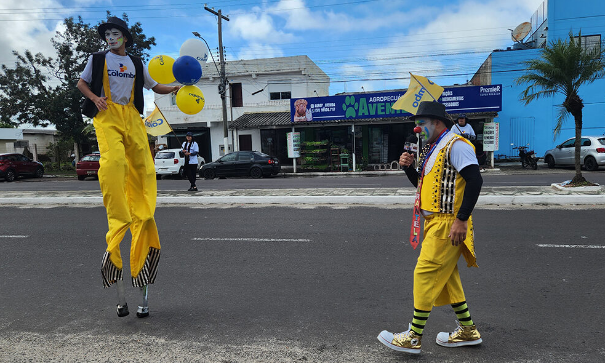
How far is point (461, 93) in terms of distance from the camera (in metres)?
21.7

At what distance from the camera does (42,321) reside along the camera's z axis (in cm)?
358

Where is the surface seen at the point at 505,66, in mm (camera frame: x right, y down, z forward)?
(11959, -6795, 25068)

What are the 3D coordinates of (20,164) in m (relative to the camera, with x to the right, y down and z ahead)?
(-16.27, -0.97, 24.45)

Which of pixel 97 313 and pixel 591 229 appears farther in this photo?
pixel 591 229

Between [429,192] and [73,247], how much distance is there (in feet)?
18.1

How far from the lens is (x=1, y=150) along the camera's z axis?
3938 cm

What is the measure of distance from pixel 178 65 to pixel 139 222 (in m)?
1.56

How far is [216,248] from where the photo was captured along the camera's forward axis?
20.0ft

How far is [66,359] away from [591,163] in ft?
68.7

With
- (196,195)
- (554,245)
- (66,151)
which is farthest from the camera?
(66,151)

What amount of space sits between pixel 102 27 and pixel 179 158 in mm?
19467

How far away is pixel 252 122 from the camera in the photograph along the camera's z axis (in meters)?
26.2

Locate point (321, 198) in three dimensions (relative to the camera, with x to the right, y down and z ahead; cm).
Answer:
(45, 40, 1013)

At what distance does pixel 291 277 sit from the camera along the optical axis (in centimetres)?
463

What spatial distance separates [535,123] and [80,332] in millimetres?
26174

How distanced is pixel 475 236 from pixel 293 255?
275 cm

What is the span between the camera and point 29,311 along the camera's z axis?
382 cm

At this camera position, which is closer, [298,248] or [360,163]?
[298,248]

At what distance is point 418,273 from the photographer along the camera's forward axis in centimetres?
283

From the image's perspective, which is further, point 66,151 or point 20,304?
point 66,151

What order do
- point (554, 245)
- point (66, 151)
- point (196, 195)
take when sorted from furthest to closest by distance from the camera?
1. point (66, 151)
2. point (196, 195)
3. point (554, 245)

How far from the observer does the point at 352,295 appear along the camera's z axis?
13.2ft
